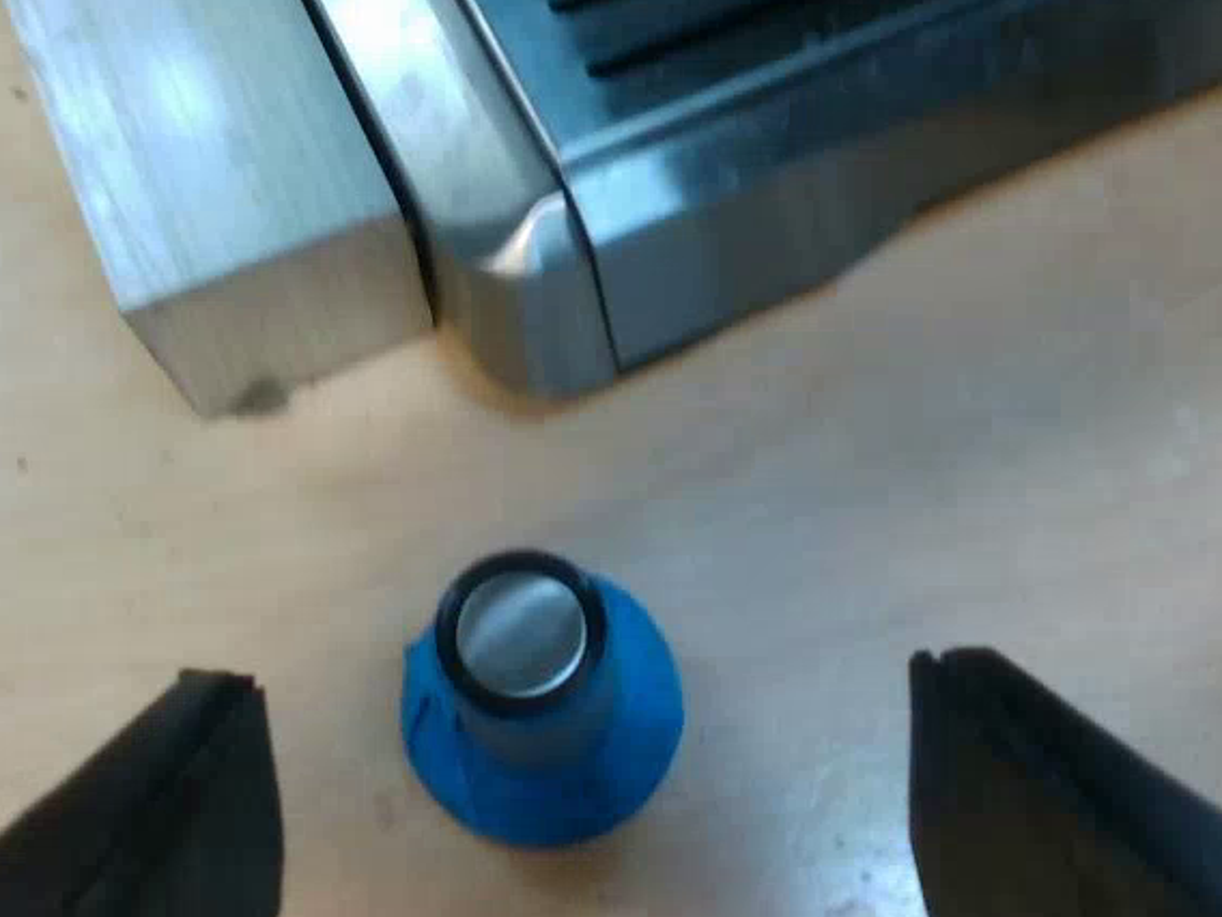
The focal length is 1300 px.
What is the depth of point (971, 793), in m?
0.104
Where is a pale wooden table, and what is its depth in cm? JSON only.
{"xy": [889, 414], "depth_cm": 26.5}
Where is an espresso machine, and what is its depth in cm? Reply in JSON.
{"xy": [825, 113], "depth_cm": 22.7}
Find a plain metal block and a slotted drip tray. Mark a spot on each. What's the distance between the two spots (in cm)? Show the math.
Plain metal block: at (201, 156), depth ≈ 23.1 cm
Slotted drip tray: at (782, 5), depth ≈ 23.2 cm
Offset in the image plane ≈ 10.6 cm
Depth offset = 23.2 − 23.1 = 0.1 cm
Distance = √(offset in the image plane² + depth offset²) = √(10.6² + 0.1²) = 10.6 cm
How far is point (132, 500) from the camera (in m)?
0.263
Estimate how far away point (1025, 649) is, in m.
0.247
